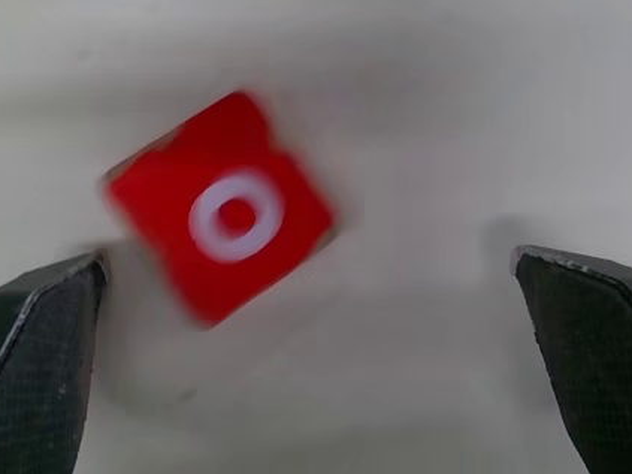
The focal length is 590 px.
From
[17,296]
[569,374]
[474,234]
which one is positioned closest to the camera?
[17,296]

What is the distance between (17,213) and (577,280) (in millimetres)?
89

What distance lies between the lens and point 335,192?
0.109 metres

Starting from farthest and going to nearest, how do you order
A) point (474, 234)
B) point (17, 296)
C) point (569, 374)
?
1. point (474, 234)
2. point (569, 374)
3. point (17, 296)

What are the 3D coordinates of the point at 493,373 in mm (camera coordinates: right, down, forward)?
(32, 25, 111)

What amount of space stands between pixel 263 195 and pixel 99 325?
0.036 m

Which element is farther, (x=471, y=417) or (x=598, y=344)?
(x=471, y=417)

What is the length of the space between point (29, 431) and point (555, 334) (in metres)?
0.076

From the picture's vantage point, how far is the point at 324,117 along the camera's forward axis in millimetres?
110

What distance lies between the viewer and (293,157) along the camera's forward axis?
0.106m

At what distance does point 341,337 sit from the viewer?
107 mm

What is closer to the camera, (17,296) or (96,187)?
(17,296)

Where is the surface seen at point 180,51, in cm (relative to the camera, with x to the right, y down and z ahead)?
(-2.5, -3.4, 10.5)

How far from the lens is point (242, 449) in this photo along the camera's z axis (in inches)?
3.95

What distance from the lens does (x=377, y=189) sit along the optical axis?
0.366 ft

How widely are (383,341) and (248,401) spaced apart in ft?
0.087

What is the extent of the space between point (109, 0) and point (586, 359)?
0.098 metres

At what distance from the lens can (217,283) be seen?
0.100 meters

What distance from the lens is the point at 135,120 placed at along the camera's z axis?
10.1 centimetres

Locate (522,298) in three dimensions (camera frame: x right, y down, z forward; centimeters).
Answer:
(3.9, 1.2, 11.6)

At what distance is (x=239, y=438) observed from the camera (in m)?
0.100
